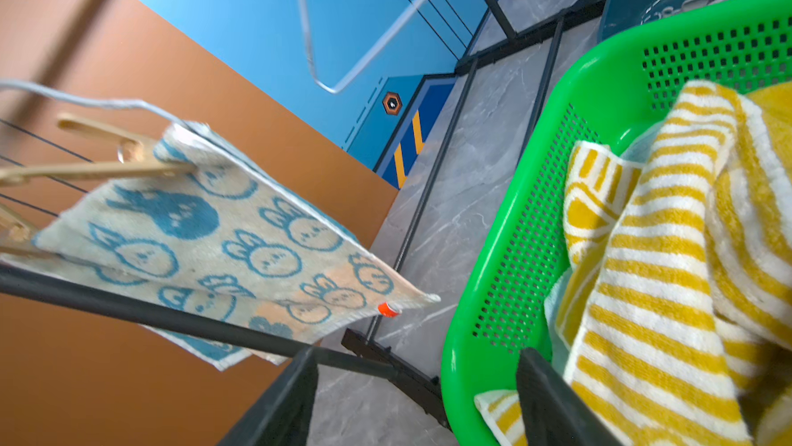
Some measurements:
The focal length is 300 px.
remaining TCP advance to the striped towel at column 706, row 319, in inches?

1.5in

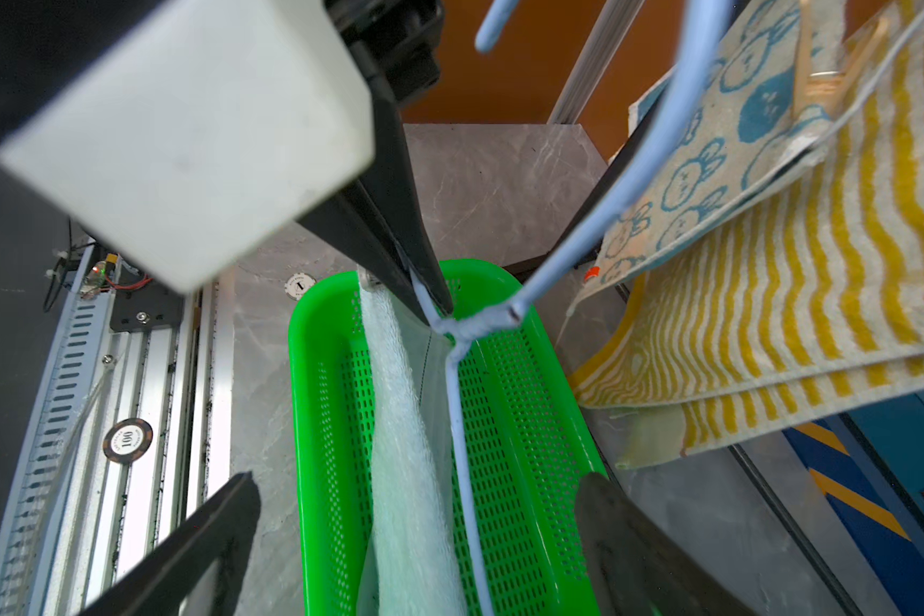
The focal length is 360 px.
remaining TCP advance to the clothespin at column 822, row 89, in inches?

6.4in

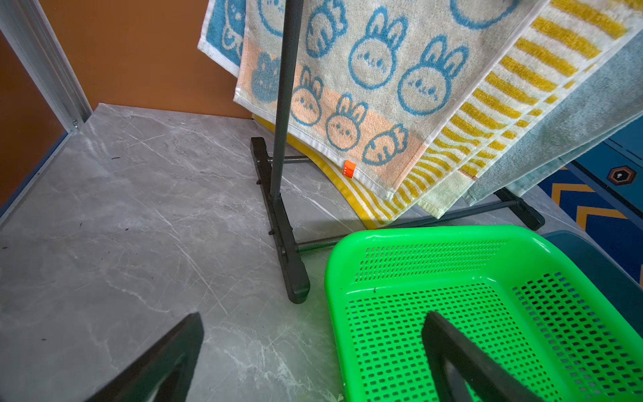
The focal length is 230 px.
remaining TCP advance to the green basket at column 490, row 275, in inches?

8.9in

